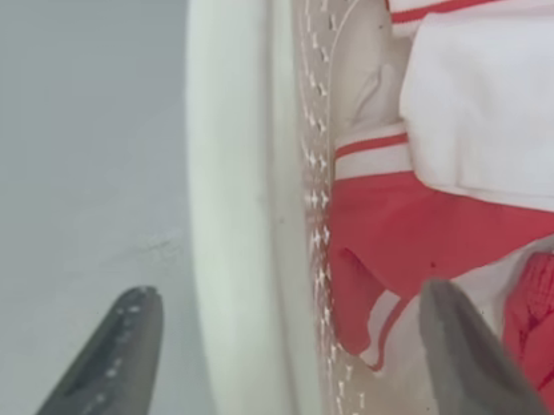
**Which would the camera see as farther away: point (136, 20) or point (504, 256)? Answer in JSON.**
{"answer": "point (136, 20)"}

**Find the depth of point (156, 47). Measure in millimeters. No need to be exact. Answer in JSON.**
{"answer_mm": 273}

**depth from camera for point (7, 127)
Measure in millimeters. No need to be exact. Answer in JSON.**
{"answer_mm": 279}

